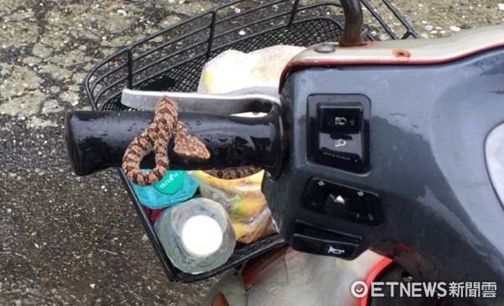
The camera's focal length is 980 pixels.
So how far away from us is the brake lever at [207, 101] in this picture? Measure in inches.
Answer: That's 24.3 in.
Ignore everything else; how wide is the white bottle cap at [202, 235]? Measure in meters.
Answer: roughly 0.031 m
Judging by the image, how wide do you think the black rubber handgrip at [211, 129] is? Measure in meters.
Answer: Approximately 0.033 m.
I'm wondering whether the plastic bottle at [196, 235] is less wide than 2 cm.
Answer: no
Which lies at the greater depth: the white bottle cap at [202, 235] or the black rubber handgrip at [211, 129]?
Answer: It's the white bottle cap.
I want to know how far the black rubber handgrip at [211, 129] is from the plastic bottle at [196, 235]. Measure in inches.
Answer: Just about 6.5 in.
